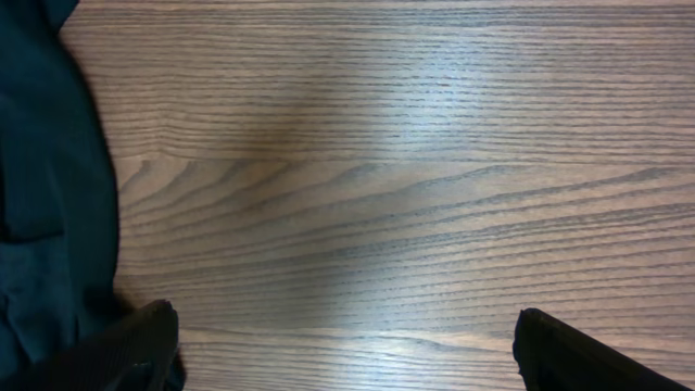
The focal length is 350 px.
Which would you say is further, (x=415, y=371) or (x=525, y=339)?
(x=415, y=371)

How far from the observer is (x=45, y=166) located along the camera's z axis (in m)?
0.22

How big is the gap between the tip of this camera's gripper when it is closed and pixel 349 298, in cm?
15.6

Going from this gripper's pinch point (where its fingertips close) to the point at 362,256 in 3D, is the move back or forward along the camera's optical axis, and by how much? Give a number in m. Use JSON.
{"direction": "forward", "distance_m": 0.145}

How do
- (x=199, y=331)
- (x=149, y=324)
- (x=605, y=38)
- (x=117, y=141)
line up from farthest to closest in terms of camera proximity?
1. (x=199, y=331)
2. (x=117, y=141)
3. (x=605, y=38)
4. (x=149, y=324)

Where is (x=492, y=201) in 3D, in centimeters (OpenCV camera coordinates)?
(9.3, 0.3, 23.0)

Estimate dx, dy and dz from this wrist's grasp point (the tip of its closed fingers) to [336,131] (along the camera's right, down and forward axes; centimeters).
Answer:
(-0.8, -7.4, 12.7)

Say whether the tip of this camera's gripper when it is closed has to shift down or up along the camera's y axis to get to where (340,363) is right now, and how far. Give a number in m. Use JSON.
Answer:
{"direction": "down", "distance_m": 0.089}

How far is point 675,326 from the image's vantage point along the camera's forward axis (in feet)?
0.81

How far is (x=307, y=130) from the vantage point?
0.731 ft

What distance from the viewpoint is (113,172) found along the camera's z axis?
0.23 m

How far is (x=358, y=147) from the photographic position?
22.4 cm

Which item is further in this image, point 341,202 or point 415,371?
point 415,371

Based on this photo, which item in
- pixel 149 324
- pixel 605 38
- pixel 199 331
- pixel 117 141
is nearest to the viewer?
pixel 149 324

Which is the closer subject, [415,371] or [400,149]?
[400,149]

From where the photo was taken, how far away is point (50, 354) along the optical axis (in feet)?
0.75

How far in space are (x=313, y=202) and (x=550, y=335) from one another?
170mm

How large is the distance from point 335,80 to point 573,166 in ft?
0.53

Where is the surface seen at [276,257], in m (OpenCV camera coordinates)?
(-0.050, 0.042, 0.242)

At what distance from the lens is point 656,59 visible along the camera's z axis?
208mm

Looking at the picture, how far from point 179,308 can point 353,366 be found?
133 millimetres

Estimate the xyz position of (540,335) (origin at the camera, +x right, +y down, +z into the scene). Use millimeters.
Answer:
(46, 33, 84)

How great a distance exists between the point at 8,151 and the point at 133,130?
0.231 ft

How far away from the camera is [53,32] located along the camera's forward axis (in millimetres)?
211

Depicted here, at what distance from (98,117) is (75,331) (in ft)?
0.47

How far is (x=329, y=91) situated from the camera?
0.22 metres

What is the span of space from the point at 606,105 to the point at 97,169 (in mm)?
323
